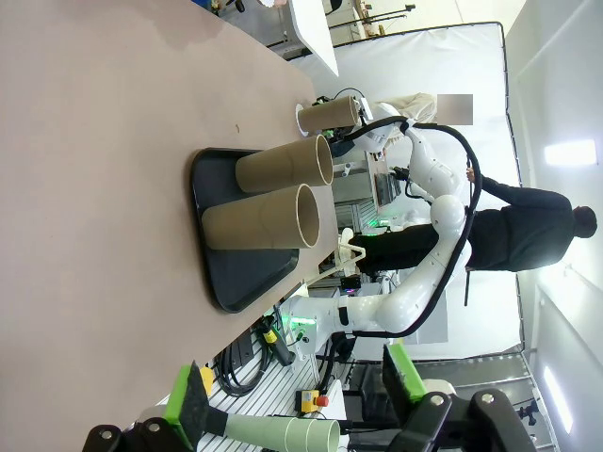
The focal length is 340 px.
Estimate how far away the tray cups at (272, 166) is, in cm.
57.8
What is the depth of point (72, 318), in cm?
26.3
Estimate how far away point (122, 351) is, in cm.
31.5
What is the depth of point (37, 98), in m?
0.23
